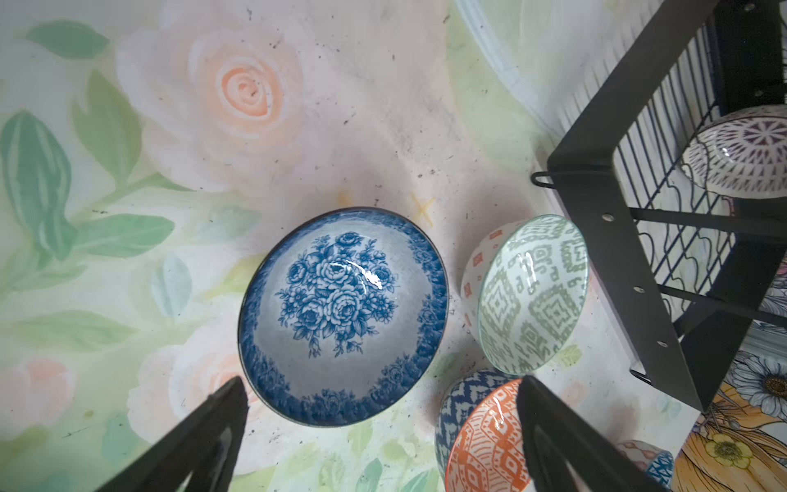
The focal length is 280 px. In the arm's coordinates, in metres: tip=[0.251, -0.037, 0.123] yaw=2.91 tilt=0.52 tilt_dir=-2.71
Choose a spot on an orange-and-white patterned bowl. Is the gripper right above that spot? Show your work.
Orange-and-white patterned bowl: pixel (485, 439)
Spot straight below the gripper: (317, 293)
Gap right in the picture ≈ 0.155 m
Gap up in the picture ≈ -0.162 m
Picture right, in the arm's axes = (cos(yaw), sin(yaw)) = (cos(2.91), sin(2.91)) = (-0.973, 0.230)
Picture up, in the arm's axes = (-sin(yaw), cos(yaw)) = (-0.230, -0.973)
Move = gap right × picture right + gap up × picture up = 0.155 × (-0.973, 0.230) + (-0.162) × (-0.230, -0.973) = (-0.114, 0.193) m
Goal = tip + move = (0.251, -0.037) + (-0.114, 0.193) = (0.137, 0.156) m
Length of the move = √((-0.114)² + 0.193²) = 0.224 m
Lined up (within 0.02 m)? 0.224 ≥ 0.02, so no
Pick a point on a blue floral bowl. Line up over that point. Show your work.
Blue floral bowl: pixel (342, 317)
Spot straight below the gripper: (317, 293)
Gap right in the picture ≈ 0.018 m
Gap up in the picture ≈ -0.019 m
Picture right, in the arm's axes = (cos(yaw), sin(yaw)) = (cos(2.91), sin(2.91)) = (-0.973, 0.230)
Picture up, in the arm's axes = (-sin(yaw), cos(yaw)) = (-0.230, -0.973)
Move = gap right × picture right + gap up × picture up = 0.018 × (-0.973, 0.230) + (-0.019) × (-0.230, -0.973) = (-0.013, 0.023) m
Goal = tip + move = (0.251, -0.037) + (-0.013, 0.023) = (0.238, -0.014) m
Length of the move = √((-0.013)² + 0.023²) = 0.026 m
Lined up already (within 0.02 m)? 0.026 ≥ 0.02, so no
